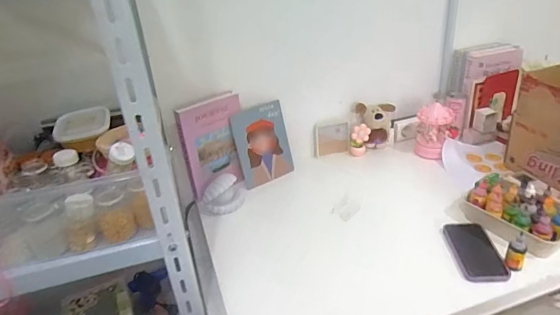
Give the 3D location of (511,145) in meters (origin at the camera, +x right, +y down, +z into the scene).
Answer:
(0.556, -0.028, 0.977)

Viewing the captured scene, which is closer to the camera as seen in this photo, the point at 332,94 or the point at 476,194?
the point at 476,194

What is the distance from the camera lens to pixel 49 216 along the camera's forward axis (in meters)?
0.605

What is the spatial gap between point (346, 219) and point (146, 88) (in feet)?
1.759

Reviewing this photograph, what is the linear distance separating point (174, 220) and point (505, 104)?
3.143ft

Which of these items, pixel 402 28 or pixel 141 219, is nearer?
pixel 141 219

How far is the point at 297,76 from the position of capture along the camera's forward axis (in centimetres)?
112.5

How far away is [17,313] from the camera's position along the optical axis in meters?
0.844

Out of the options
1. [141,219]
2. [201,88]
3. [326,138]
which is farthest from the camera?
[326,138]

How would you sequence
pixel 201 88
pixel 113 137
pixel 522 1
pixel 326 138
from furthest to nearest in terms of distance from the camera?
pixel 522 1
pixel 326 138
pixel 201 88
pixel 113 137

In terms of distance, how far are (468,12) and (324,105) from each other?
631 mm

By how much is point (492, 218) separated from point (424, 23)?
21.93 inches

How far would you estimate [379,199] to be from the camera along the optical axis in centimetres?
95.0

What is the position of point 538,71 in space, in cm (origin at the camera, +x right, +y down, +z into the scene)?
(62.0, -20.5, 97.7)

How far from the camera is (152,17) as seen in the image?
868 mm

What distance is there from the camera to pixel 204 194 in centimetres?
94.9

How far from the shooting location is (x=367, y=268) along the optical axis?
0.813 m

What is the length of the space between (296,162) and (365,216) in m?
0.285

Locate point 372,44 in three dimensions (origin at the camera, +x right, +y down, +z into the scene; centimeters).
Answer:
(25.6, -31.2, 112.4)

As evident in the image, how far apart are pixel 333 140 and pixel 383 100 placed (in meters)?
0.206

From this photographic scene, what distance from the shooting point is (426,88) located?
1.168m

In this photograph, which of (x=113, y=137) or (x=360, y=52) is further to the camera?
(x=360, y=52)

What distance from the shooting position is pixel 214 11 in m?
0.970
